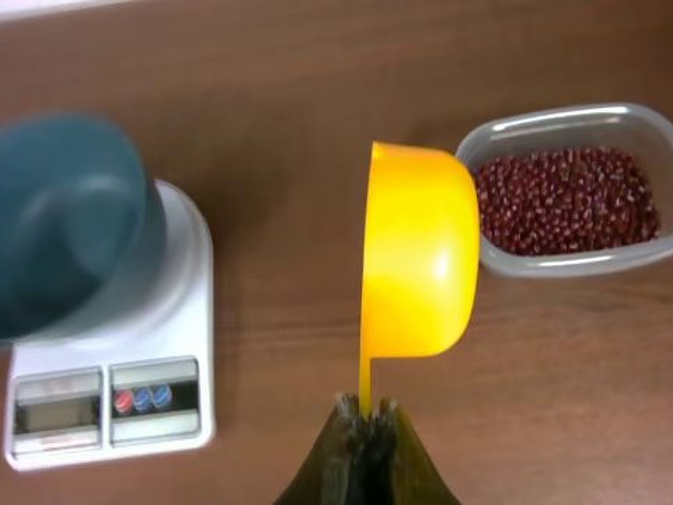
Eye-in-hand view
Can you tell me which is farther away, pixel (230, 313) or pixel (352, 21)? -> pixel (352, 21)
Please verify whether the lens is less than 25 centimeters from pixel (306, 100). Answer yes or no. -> no
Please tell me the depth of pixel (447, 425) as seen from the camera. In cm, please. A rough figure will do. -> 32
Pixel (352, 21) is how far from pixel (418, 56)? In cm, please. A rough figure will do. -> 9
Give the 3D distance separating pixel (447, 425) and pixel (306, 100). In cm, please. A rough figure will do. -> 32
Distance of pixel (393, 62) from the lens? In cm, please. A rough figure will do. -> 45
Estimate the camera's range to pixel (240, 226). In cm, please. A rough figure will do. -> 41
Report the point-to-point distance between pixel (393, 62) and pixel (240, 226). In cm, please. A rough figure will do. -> 22
